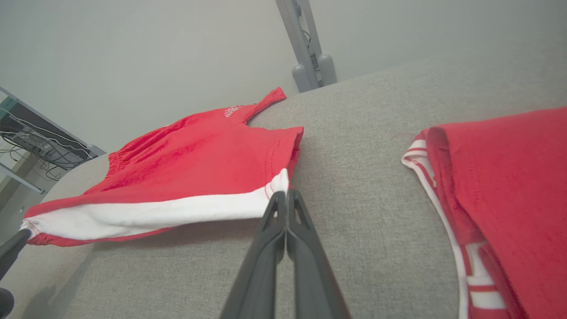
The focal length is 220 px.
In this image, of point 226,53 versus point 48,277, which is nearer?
point 48,277

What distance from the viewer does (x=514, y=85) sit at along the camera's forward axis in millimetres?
189

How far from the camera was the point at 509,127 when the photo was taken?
139 millimetres

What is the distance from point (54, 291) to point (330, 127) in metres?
0.382

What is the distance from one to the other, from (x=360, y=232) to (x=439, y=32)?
582 mm

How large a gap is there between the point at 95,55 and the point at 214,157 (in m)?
0.655

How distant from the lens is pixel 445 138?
0.485 feet

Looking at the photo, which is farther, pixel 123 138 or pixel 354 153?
pixel 123 138

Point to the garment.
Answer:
(199, 150)

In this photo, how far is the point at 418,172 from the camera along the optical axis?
169mm

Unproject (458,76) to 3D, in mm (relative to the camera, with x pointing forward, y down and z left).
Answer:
(220, -85, -180)

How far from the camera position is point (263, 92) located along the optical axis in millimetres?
663

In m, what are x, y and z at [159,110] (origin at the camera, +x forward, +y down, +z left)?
(0.760, -0.168, 0.429)

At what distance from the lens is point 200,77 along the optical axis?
636 millimetres

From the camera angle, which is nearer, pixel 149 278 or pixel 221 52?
pixel 149 278

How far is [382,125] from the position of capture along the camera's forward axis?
215 mm

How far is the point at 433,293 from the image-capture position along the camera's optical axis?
0.129 meters

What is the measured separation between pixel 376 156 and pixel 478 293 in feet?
0.375
